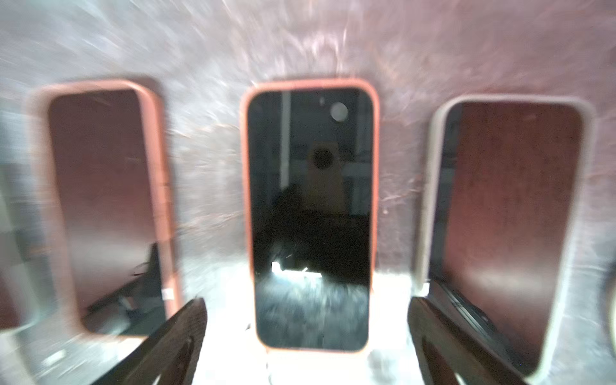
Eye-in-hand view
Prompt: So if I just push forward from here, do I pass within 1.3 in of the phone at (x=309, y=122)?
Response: no

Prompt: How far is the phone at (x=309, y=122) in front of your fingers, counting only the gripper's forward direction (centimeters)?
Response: 6.3 cm

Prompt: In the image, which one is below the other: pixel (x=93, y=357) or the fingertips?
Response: pixel (x=93, y=357)

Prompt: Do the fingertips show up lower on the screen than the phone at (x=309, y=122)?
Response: yes

